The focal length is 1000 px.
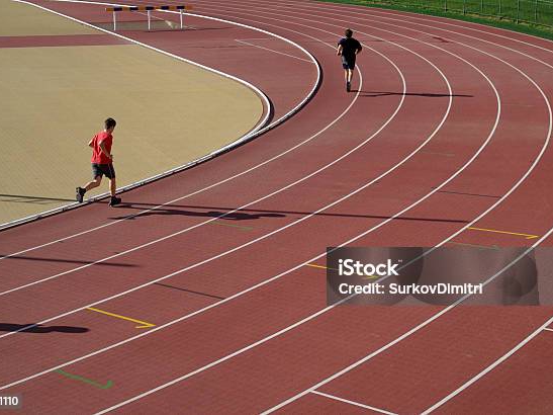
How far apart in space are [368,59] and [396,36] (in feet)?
17.6

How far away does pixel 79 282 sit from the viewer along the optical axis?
41.1 feet

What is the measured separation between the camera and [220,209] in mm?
15652

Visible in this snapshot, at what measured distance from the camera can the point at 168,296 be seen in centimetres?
1199

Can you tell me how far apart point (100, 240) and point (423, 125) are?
30.2ft

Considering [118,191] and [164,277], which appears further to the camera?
[118,191]

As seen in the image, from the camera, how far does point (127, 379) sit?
977 centimetres

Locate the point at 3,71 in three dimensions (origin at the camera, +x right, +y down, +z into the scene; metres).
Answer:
(-8.13, -4.05, 29.74)

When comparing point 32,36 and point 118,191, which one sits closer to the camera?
point 118,191

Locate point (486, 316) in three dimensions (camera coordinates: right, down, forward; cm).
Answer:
(234, 121, 1114)

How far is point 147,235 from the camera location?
47.3ft

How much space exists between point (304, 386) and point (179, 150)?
428 inches

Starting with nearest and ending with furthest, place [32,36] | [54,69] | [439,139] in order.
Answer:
[439,139] → [54,69] → [32,36]

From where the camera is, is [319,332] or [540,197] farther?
[540,197]

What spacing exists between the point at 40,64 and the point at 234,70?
21.0ft

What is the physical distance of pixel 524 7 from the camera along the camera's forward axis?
38804mm

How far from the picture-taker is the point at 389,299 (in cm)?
1170

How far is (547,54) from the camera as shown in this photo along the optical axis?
30.8 m

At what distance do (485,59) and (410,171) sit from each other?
13.4 m

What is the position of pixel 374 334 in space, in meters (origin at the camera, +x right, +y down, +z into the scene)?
(1.05, 1.36, 10.72)

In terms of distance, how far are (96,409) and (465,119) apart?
46.8ft

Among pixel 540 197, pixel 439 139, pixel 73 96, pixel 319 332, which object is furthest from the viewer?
pixel 73 96

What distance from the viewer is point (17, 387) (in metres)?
9.63
